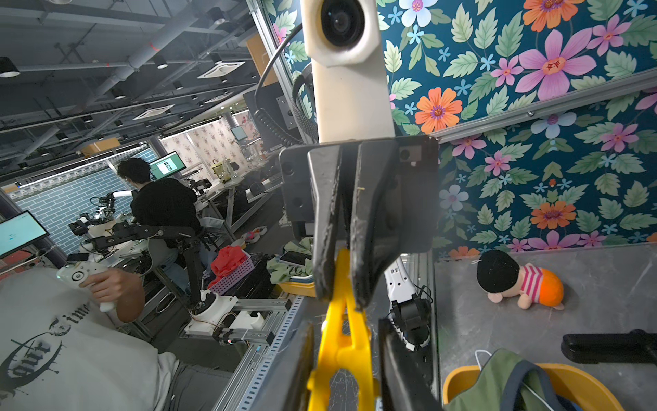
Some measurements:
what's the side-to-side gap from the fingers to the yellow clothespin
4 mm to the right
